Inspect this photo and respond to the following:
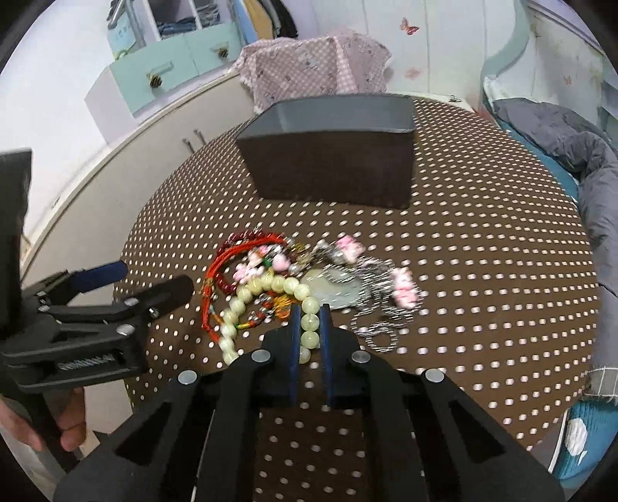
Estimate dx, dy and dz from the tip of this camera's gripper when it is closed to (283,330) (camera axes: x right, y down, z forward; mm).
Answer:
(-11, -5, -38)

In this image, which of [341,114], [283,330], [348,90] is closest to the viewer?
[283,330]

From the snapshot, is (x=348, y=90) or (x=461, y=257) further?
(x=348, y=90)

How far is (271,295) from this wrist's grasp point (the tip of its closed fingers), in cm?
3.1

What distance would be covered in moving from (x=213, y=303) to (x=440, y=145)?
0.283m

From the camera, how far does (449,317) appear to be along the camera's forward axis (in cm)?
11.8

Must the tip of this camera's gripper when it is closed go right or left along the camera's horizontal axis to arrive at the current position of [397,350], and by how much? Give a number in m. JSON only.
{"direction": "right", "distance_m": 0.047}

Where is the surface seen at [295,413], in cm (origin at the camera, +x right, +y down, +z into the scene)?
(-0.7, 8.5, 10.5)

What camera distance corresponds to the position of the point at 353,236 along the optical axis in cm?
17.1

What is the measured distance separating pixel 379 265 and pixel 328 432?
0.101m

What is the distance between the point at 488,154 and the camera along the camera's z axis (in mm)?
204

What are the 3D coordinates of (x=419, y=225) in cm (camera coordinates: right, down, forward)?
(8.4, -2.0, 16.5)

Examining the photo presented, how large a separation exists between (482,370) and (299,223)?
0.168 m

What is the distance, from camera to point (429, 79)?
1.102m

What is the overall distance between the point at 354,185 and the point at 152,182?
2.378ft

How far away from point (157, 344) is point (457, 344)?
202 millimetres

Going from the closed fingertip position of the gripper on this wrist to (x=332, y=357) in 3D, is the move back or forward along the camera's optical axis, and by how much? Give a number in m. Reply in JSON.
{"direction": "back", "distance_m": 0.052}

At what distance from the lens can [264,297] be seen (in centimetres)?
15.0

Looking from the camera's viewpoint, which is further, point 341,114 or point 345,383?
point 341,114

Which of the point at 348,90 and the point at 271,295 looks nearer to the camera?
the point at 271,295

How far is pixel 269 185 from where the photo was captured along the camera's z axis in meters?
0.203

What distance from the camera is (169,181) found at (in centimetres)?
31.1

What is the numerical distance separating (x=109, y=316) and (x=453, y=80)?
1.805 metres

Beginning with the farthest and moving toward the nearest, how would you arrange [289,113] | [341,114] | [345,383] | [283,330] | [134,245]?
1. [134,245]
2. [289,113]
3. [341,114]
4. [283,330]
5. [345,383]

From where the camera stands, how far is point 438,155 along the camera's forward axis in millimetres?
216

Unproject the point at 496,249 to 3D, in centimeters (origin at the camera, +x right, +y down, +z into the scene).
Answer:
(13.9, -0.2, 13.5)

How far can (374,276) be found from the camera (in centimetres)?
13.8
